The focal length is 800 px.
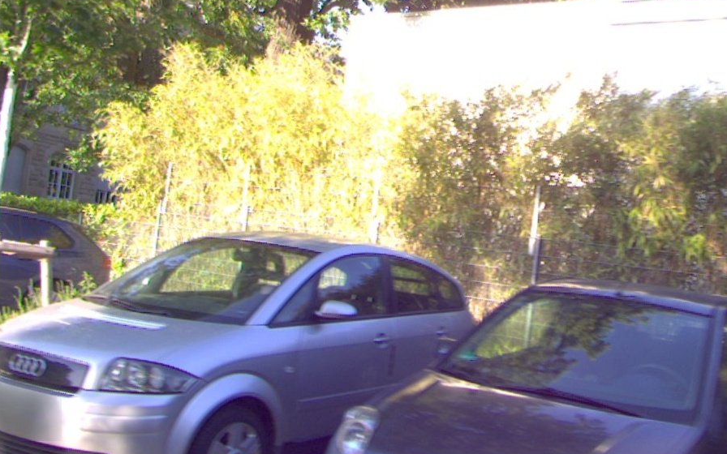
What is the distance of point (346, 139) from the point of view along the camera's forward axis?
11411 mm

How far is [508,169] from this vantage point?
9.87 meters

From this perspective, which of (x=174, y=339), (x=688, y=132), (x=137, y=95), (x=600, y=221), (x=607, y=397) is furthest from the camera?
(x=137, y=95)

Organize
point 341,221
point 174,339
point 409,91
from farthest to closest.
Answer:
1. point 341,221
2. point 409,91
3. point 174,339

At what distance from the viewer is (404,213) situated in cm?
1106

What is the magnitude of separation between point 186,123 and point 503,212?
6.33m

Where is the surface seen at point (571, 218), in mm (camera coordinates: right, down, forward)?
(2509, -110, 9439)

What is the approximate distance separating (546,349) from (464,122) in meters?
5.52

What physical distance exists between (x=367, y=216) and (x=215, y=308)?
21.0ft

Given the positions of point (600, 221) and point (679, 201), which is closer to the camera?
point (679, 201)

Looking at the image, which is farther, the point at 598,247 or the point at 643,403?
the point at 598,247

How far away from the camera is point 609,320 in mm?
3993

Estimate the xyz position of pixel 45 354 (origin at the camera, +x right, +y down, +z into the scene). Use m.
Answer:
(-1.56, 0.62, 4.32)

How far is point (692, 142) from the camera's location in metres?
8.42

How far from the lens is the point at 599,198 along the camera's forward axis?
9.15m

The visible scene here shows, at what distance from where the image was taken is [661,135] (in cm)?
838

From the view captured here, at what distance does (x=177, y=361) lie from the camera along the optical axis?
14.0 ft

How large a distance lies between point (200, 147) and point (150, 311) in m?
8.63

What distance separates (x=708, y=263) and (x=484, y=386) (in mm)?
5623

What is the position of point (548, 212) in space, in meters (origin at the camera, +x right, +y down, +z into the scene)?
(2.40, -0.20, 10.18)

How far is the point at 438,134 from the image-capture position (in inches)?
418

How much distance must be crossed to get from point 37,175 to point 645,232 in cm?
5006

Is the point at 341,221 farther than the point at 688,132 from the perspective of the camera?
Yes
